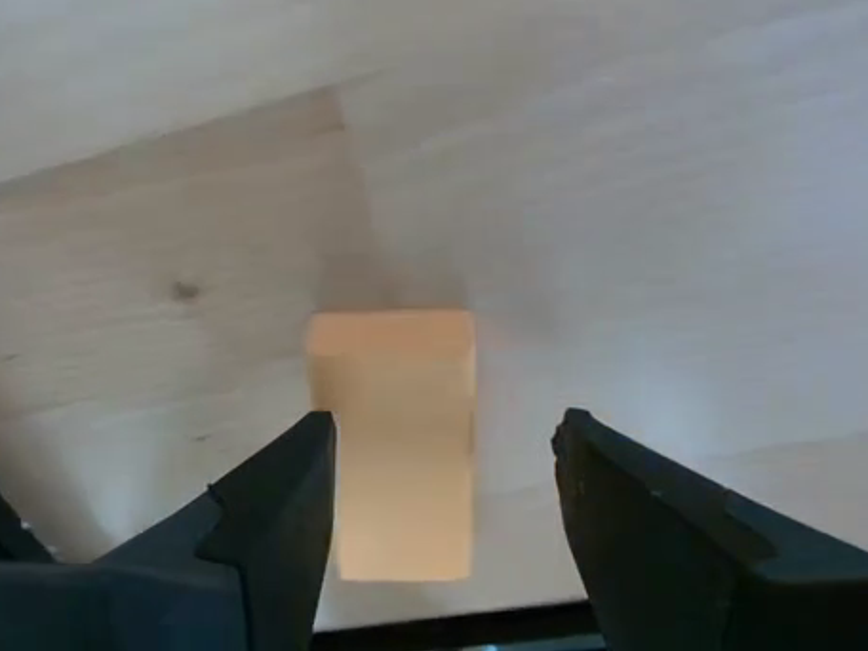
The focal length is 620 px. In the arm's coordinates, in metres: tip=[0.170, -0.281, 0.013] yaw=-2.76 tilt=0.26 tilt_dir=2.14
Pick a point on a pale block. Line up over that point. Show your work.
Pale block: pixel (394, 438)
Going straight down, the gripper lands at: (430, 421)
Offset right in the image ≈ -0.006 m
Offset up in the image ≈ -0.005 m
Image right, in the arm's axes = (cos(yaw), sin(yaw)) = (cos(-2.76), sin(-2.76)) = (-0.928, -0.372)
Image up, in the arm's axes = (-sin(yaw), cos(yaw)) = (0.372, -0.928)
Move = offset right * image right + offset up * image up = -0.006 * (-0.928, -0.372) + (-0.005) * (0.372, -0.928) = (0.004, 0.007) m
Goal = tip + move = (0.170, -0.281) + (0.004, 0.007) = (0.174, -0.274) m
Length of the move = sqrt(0.004^2 + 0.007^2) = 0.008 m
Lined up before the move (within 0.02 m)? 0.008 < 0.02, so yes
